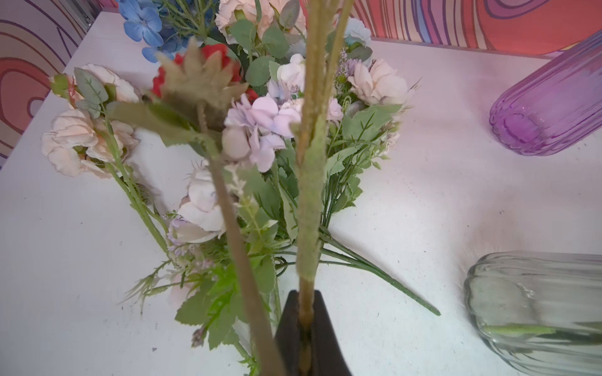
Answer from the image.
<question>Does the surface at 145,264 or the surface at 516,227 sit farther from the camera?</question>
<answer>The surface at 516,227.</answer>
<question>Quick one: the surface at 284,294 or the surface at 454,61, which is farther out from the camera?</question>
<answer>The surface at 454,61.</answer>
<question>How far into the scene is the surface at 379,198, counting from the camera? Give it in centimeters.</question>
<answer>27.2 centimetres.</answer>
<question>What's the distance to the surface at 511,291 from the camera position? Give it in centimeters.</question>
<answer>19.7 centimetres.</answer>
